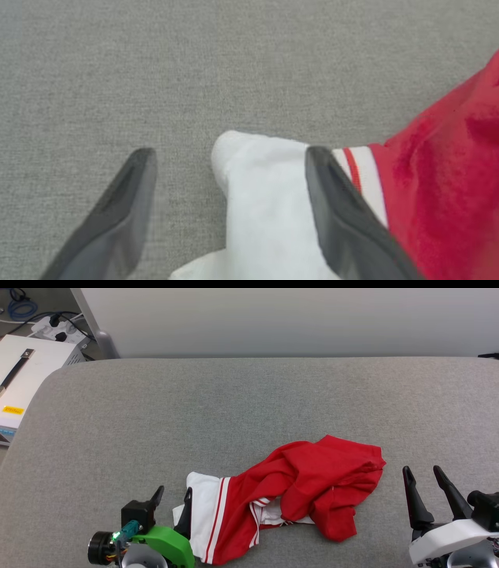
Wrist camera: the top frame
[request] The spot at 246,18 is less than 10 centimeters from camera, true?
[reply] no
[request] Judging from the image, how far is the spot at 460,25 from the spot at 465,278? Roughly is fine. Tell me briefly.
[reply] My estimate is 22 centimeters.
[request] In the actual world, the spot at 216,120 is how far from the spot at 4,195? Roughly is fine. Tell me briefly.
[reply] I get 11 centimeters.
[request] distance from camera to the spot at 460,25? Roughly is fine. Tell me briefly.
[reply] That's 30 centimeters.
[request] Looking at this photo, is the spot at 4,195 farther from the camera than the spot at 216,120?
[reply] no
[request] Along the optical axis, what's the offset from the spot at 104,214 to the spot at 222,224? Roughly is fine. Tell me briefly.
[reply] Depth difference is 10 centimeters.
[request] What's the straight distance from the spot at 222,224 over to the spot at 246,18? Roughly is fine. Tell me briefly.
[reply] That's roughly 16 centimeters.
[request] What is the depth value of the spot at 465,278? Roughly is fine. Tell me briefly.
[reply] I'd estimate 14 centimeters.
